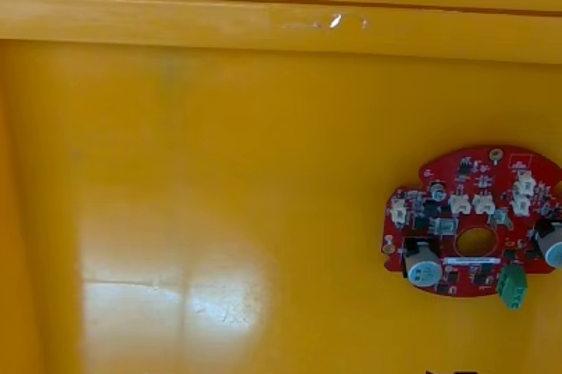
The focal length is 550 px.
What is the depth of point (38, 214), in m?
0.269
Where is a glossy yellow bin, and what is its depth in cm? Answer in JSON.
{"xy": [213, 10], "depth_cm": 17.2}
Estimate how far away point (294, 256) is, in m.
0.277
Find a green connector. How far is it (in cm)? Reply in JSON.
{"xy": [512, 284], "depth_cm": 26.6}
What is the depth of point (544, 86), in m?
0.244
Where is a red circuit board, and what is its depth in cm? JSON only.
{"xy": [498, 177], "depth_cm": 24.6}
